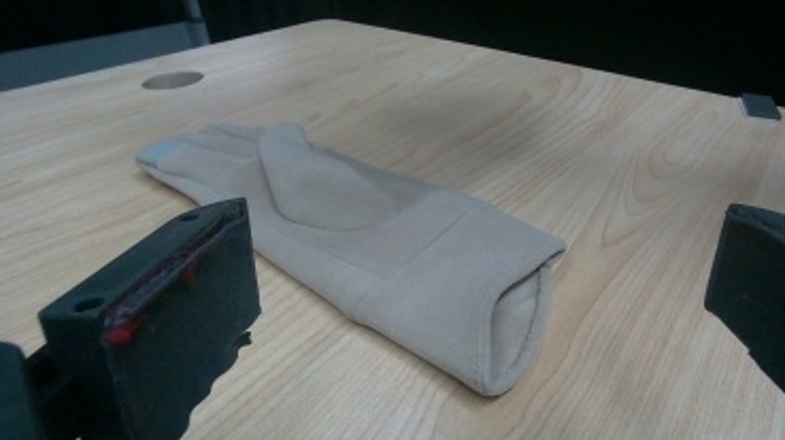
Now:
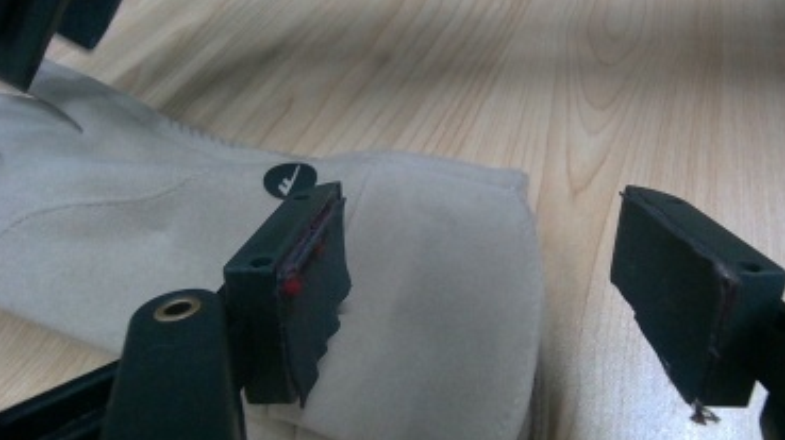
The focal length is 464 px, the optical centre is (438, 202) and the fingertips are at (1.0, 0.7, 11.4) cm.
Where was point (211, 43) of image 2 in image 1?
[370, 110]
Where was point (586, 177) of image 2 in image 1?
[616, 238]
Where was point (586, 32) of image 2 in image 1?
[647, 156]
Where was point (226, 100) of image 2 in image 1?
[370, 142]
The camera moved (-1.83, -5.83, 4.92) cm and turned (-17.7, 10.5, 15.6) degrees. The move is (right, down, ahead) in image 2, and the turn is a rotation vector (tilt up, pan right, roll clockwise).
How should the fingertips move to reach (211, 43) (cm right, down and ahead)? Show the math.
In image 1: (370, 110)
Lens distortion: small
Corrected for the turn = (370, 110) rotated by (17.7, -10.5, -15.6) degrees = (218, -23)
Disparity in y = -23 − 43 = -66 px
Pixels from centre = -23 − 202 = -225 px
Depth = (focal length × move down − pixels from centre × move ahead) / disparity = (464 × (-5.83) − (-225) × 4.92) / (-66) = (-2705.12 − (-1107)) / (-66) = -1598.12 / (-66) = 24.2 cm
Right of the camera ≈ -12.0 cm
Down from the camera ≈ -8.4 cm
From the fingertips = (right, down, depth) − fingertips = (-12.0, -8.4, 24.2) − (1.0, 0.7, 11.4) = (-13.0, -9.1, 12.8) cm
Is that point where the fingertips would close? no
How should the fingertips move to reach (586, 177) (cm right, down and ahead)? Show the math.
In image 1: (616, 238)
Lens distortion: small
Corrected for the turn = (616, 238) rotated by (17.7, -10.5, -15.6) degrees = (513, 58)
Disparity in y = 58 − 177 = -119 px
Pixels from centre = 58 − 202 = -144 px
Depth = (focal length × move down − pixels from centre × move ahead) / disparity = (464 × (-5.83) − (-144) × 4.92) / (-119) = (-2705.12 − (-708.48)) / (-119) = -1996.64 / (-119) = 16.8 cm
Right of the camera = (x − centre x) × depth / focal length = (586 − 438) × 16.8 / 464 = 5.4 cm
Down from the camera = (y − centre y) × depth / focal length = (177 − 202) × 16.8 / 464 = -0.9 cm
From the fingertips = (right, down, depth) − fingertips = (5.4, -0.9, 16.8) − (1.0, 0.7, 11.4) = (4.4, -1.6, 5.4) cm
Is that point where the fingertips would close? no
